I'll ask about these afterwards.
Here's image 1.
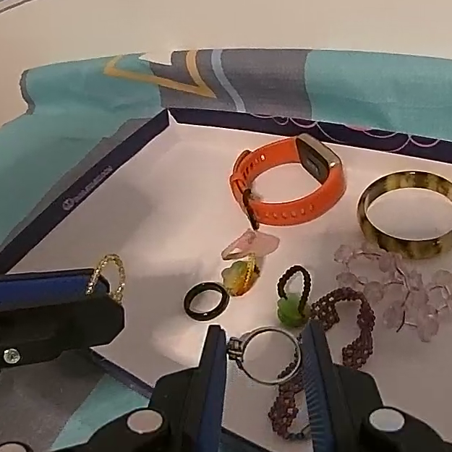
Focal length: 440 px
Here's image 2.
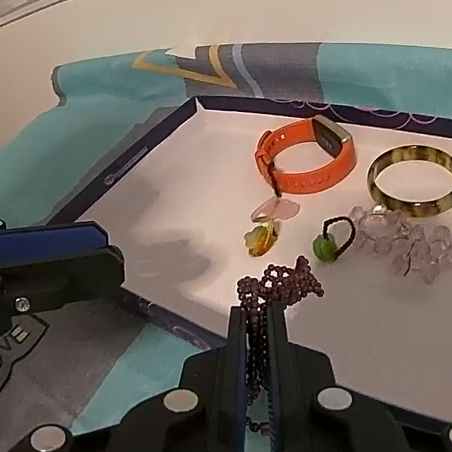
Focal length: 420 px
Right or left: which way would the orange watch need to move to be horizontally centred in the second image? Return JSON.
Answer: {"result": "left"}
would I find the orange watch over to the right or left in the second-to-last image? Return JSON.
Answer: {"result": "right"}
